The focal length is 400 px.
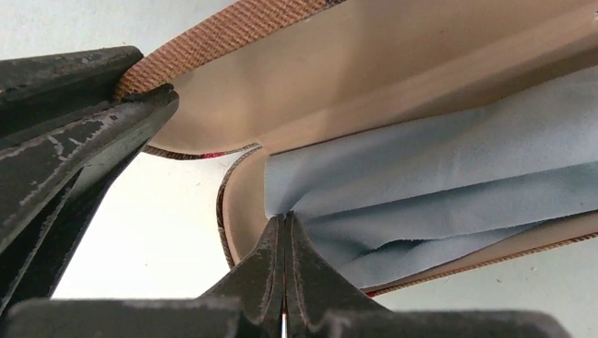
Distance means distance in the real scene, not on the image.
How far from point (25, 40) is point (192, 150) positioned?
12.8 centimetres

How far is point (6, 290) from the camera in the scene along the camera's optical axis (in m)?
0.073

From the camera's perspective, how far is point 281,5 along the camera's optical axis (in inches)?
3.10

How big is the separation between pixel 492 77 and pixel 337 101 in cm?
4.9

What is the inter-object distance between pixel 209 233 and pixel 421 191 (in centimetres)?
9.2

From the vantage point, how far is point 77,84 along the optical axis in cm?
8.0

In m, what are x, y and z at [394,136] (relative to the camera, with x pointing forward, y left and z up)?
(0.134, -0.032, 0.011)

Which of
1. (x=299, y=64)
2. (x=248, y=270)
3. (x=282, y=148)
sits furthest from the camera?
(x=282, y=148)

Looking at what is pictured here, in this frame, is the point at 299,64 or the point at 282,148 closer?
the point at 299,64

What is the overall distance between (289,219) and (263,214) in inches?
0.57

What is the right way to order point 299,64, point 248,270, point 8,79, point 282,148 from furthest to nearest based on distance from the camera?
point 282,148 > point 299,64 > point 248,270 > point 8,79

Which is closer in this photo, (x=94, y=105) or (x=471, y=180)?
(x=94, y=105)

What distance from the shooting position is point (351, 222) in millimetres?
136

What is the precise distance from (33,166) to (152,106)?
1.42 inches

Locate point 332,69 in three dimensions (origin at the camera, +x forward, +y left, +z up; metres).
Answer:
(0.121, -0.010, 0.030)

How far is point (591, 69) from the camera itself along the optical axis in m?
0.116

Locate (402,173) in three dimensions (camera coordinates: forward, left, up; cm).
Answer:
(12.8, -3.3, -0.2)

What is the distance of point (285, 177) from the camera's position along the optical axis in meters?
0.141

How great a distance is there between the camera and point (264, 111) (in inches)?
5.14

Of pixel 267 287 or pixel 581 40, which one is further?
pixel 581 40

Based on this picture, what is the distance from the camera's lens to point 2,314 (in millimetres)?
77

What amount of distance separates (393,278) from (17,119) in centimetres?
11.8

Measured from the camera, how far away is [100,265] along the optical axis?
190mm
